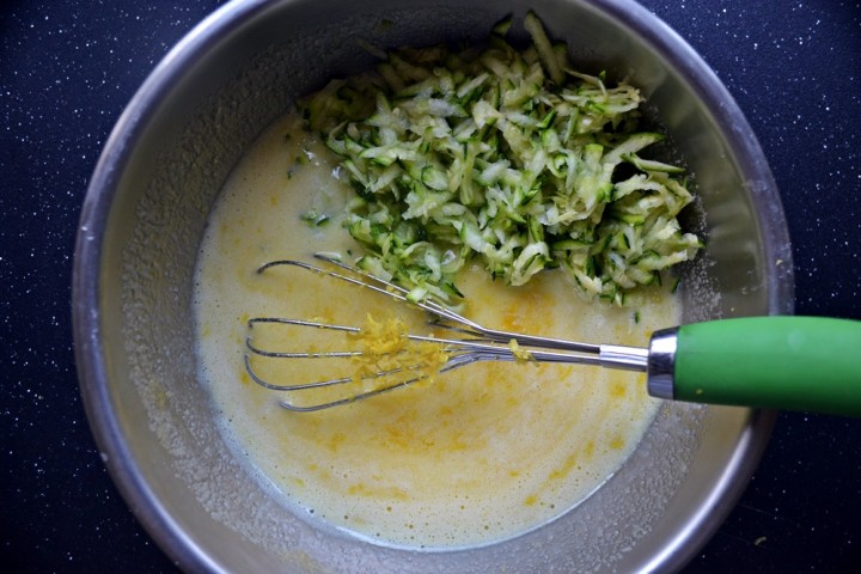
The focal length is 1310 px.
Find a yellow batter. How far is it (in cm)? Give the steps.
Location: (411, 432)
Edges: (200, 267), (598, 486)
Apparent size = sqrt((598 - 200)^2 + (486 - 267)^2) = 454 px
True size: about 15.3 cm
Depth = focal length * true size / apparent size = 1310 * 15.3 / 454 = 44.1 cm
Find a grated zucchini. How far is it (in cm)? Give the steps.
Location: (502, 168)
Edges: (305, 114), (700, 239)
Apparent size = sqrt((700 - 305)^2 + (239 - 114)^2) = 414 px
True size: about 13.6 cm
Depth = focal length * true size / apparent size = 1310 * 13.6 / 414 = 43.0 cm
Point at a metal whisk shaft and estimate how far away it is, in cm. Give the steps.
Location: (453, 347)
Edges: (249, 336), (647, 354)
Apparent size = sqrt((647 - 249)^2 + (354 - 336)^2) = 398 px
True size: about 13.0 cm
Depth = focal length * true size / apparent size = 1310 * 13.0 / 398 = 42.8 cm
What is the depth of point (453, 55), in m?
0.441
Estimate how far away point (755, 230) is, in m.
0.399
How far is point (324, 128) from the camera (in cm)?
44.7
